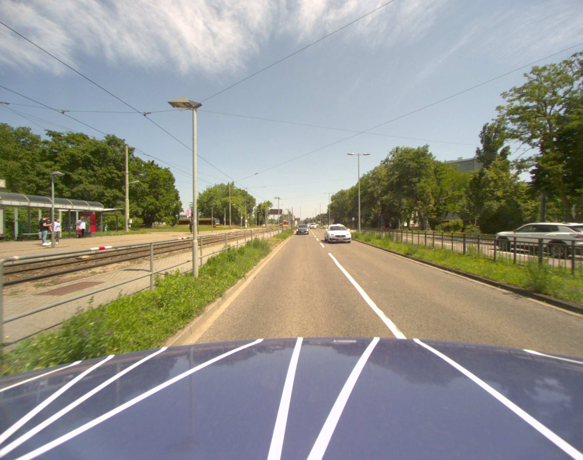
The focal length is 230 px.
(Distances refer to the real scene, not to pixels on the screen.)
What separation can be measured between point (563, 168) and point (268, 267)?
2593 centimetres

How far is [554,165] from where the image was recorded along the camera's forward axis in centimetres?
1783

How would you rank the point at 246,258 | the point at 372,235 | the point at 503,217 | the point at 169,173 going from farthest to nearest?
the point at 169,173, the point at 503,217, the point at 372,235, the point at 246,258

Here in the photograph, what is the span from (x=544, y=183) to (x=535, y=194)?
3.78 feet

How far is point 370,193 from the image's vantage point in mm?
58539

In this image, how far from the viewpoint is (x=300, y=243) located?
1945 centimetres

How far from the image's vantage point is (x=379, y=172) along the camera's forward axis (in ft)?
192

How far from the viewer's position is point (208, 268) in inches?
254

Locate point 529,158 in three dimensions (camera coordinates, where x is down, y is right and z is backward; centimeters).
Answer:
(-645, 2154, -1937)

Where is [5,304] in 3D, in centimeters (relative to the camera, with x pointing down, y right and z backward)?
(155, -593, -498)

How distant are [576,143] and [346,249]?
2760 centimetres

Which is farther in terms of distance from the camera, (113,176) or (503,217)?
(113,176)

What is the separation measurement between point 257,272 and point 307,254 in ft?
15.6

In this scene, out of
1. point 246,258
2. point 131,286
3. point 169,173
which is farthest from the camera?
point 169,173

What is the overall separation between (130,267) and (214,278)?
546 cm

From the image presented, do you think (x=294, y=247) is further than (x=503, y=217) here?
No

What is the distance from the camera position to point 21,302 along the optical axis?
187 inches

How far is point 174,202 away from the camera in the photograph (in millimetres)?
49892

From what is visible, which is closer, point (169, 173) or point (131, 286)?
point (131, 286)

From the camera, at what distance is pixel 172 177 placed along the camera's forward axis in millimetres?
57356

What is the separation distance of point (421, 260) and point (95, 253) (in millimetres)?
15396

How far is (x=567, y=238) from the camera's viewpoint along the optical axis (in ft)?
30.3

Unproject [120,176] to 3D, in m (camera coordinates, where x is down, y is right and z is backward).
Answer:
(-8.66, -27.81, -37.95)
